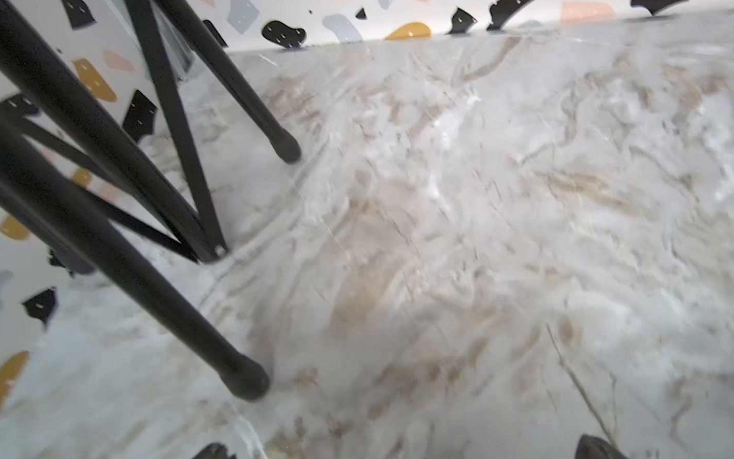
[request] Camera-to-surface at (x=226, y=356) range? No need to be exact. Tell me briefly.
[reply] Roughly 7in from the viewpoint.
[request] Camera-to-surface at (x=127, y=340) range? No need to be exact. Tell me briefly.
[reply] Roughly 9in from the viewpoint.
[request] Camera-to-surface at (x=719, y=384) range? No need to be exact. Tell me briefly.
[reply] Roughly 6in from the viewpoint.
